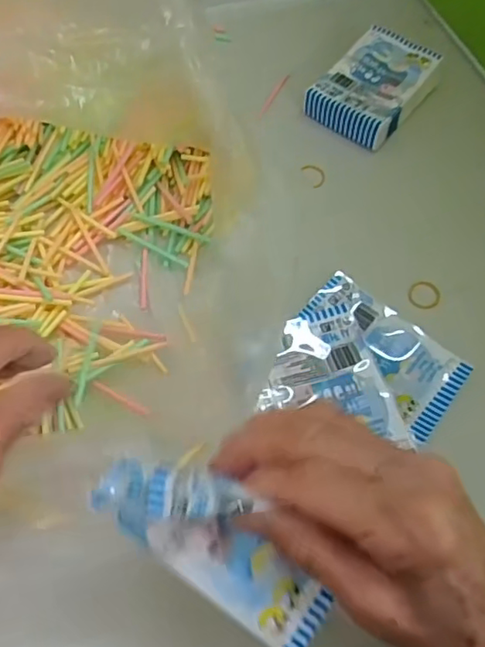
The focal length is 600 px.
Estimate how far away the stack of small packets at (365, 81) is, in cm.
49.8
